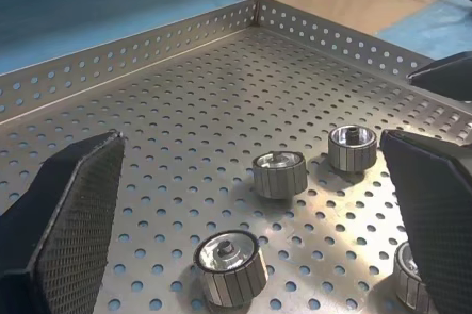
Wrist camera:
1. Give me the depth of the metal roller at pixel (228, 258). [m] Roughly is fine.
0.22 m
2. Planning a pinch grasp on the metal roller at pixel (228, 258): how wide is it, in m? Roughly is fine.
0.03 m
